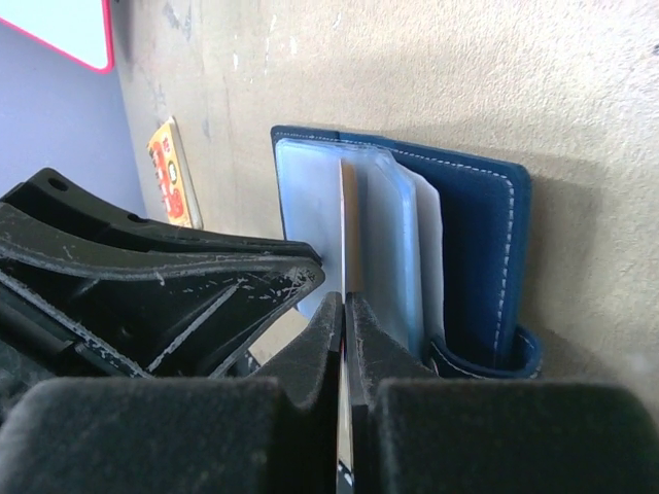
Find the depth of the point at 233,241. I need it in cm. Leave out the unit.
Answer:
19.6
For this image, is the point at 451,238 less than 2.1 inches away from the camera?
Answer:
no
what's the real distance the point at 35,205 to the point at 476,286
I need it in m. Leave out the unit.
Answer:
0.166
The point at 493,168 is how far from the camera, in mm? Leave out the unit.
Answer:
112
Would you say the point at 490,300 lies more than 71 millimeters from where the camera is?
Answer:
yes
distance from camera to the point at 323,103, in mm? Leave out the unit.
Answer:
193
